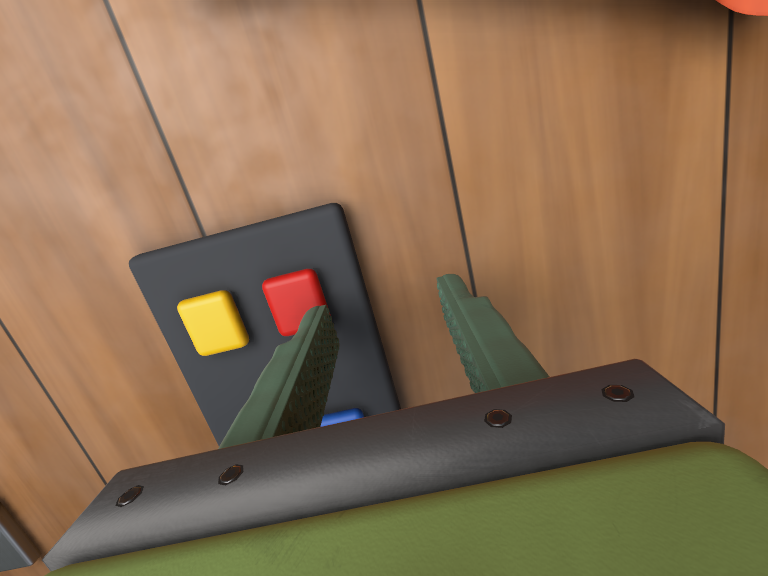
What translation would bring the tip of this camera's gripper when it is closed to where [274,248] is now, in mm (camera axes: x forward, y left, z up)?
(7, 58, 33)

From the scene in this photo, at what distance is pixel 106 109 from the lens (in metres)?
0.18

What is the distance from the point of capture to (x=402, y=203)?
199mm

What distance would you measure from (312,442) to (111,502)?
0.04 meters

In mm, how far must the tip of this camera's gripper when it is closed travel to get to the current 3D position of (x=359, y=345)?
36

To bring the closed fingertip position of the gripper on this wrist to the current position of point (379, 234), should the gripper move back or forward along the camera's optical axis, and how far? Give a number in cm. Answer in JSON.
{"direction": "forward", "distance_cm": 1.9}

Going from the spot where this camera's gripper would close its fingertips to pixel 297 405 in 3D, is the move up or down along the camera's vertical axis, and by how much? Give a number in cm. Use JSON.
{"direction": "down", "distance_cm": 2.4}

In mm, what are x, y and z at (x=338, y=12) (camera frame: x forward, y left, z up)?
(171, 21, 128)

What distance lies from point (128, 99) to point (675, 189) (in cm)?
28.7

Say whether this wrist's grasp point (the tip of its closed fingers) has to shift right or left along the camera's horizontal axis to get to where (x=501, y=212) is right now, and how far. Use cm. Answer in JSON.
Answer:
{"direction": "right", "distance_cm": 6.3}

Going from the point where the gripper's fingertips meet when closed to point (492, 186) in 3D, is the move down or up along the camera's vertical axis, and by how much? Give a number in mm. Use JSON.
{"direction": "up", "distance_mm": 67}

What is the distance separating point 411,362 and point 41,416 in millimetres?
248

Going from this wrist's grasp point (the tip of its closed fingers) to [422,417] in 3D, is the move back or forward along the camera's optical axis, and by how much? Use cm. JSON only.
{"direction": "back", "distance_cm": 11.5}

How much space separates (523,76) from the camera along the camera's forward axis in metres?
0.18

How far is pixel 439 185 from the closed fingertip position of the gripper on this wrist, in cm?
7.4

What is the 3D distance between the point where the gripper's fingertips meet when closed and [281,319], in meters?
0.06

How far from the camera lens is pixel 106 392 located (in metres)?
0.24

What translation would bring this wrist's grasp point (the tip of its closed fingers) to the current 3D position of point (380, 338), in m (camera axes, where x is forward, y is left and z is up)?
(0.033, 0.003, -0.018)

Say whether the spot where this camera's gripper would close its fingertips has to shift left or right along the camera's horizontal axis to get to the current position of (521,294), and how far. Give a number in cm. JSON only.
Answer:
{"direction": "right", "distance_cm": 8.0}

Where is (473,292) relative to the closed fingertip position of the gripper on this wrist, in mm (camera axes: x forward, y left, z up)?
(31, -51, 10)
